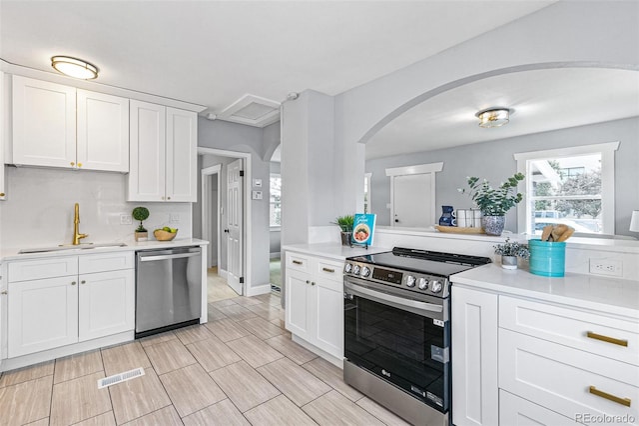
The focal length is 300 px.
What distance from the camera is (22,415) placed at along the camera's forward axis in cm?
185

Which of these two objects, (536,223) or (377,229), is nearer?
(377,229)

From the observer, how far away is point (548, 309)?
1.35m

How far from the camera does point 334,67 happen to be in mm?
2617

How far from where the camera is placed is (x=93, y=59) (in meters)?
2.45

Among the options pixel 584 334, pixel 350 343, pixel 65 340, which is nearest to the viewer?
pixel 584 334

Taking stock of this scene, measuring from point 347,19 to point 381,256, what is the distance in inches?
66.4

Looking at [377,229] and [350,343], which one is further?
[377,229]

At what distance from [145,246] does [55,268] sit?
68cm

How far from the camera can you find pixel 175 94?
10.5 ft

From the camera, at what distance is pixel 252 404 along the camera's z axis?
6.44 feet

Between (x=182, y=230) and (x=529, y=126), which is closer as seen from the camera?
(x=182, y=230)

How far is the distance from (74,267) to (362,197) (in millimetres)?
2744

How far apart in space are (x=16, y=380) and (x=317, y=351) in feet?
7.58

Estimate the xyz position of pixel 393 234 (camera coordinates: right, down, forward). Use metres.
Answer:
(0.68, 0.20, 2.72)

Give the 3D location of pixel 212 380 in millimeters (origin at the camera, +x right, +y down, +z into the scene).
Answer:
(-813, 1268, 2238)

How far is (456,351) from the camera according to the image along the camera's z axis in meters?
1.64

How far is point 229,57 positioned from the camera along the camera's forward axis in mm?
2453

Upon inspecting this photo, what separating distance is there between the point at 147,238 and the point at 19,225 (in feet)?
3.54

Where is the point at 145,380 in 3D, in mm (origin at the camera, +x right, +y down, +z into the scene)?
(-1322, 1269, 2240)

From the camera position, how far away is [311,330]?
8.49ft

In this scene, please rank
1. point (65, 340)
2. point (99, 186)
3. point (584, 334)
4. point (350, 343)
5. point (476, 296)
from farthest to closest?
point (99, 186)
point (65, 340)
point (350, 343)
point (476, 296)
point (584, 334)

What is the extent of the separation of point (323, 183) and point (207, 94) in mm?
1601
